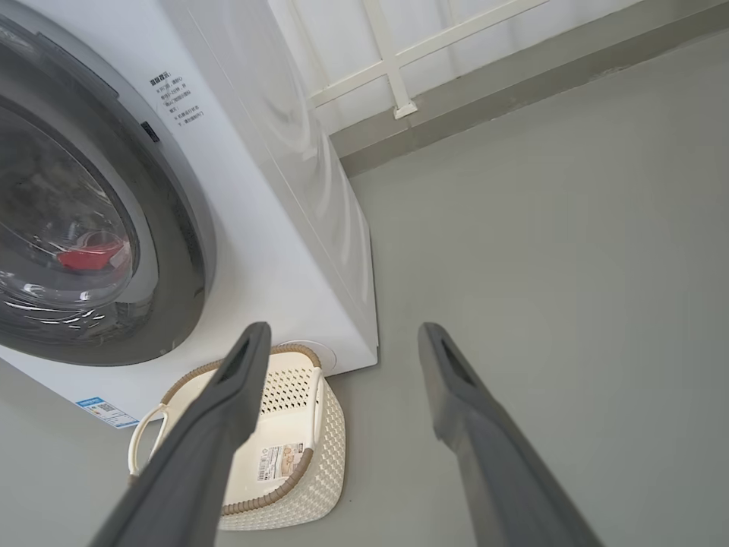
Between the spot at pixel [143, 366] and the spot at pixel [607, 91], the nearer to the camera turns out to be the spot at pixel [143, 366].
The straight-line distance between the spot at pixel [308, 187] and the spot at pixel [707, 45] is 119.0 centimeters.
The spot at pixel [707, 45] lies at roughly 104.8 centimeters from the camera.
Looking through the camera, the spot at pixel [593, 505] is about 41.2 centimeters away.
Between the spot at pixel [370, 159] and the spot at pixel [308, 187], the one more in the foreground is the spot at pixel [308, 187].
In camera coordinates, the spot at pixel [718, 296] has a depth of 54.1 centimeters.
